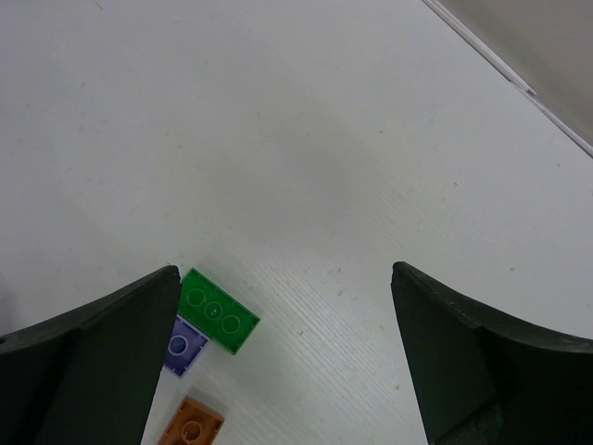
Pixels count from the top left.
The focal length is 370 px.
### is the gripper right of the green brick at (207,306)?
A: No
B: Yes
B

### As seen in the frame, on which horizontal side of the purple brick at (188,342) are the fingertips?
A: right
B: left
A

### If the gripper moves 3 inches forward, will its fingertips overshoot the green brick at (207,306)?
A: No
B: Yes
B

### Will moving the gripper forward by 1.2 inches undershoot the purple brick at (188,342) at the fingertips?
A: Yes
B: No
B

